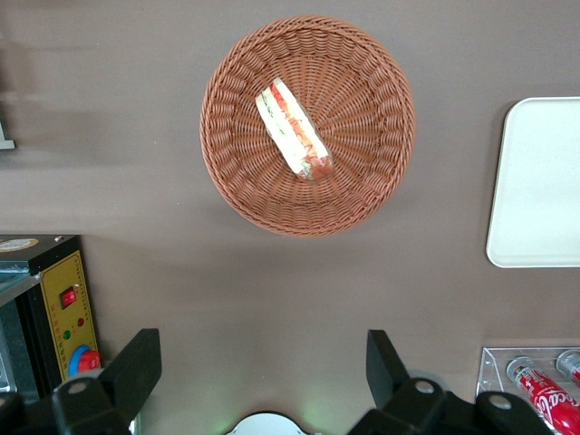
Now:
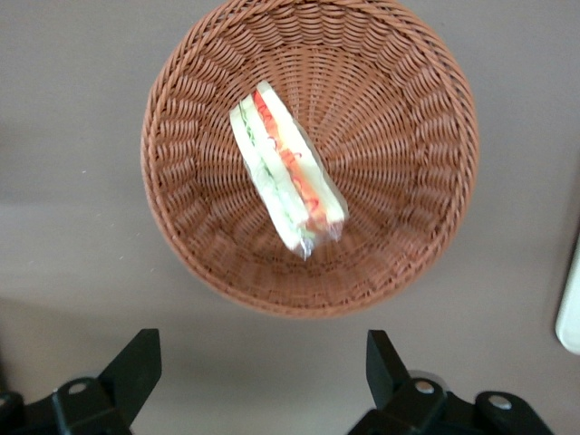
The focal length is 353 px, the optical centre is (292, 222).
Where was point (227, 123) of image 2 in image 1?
[253, 106]
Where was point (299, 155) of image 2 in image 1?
[300, 120]
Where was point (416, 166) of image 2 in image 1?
[379, 133]
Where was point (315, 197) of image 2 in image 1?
[311, 143]
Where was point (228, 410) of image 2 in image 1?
[252, 320]
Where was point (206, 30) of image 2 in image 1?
[242, 47]
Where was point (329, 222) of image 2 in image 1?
[319, 158]
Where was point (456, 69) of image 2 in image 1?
[397, 67]
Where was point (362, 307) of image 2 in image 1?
[344, 227]
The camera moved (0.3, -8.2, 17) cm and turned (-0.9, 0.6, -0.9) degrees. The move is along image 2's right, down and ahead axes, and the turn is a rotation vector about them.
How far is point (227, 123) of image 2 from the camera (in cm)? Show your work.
In image 1: (253, 106)
Lens distortion: small
Without the rotation = (253, 106) rotated by (0.9, -0.6, 0.9) degrees = (251, 99)
Parallax in x = 251 − 227 = 24 px
Pixels from centre = 251 − 292 = -41 px
Depth = (focal length × move right − pixels from centre × move ahead) ÷ parallax = (353 × 0.3 − (-41) × 17) ÷ 24 = (105.9 − (-697)) ÷ 24 = 802.9 ÷ 24 = 33.5 cm
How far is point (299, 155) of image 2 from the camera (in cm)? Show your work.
In image 1: (300, 120)
Lens distortion: small
Without the rotation = (300, 120) rotated by (0.9, -0.6, 0.9) degrees = (298, 114)
Parallax in y = 114 − 155 = -41 px
Pixels from centre = 114 − 222 = -108 px
Depth = (focal length × move down − pixels from centre × move ahead) ÷ parallax = (353 × (-8.2) − (-108) × 17) ÷ (-41) = (-2894.6 − (-1836)) ÷ (-41) = -1058.6 ÷ (-41) = 25.8 cm
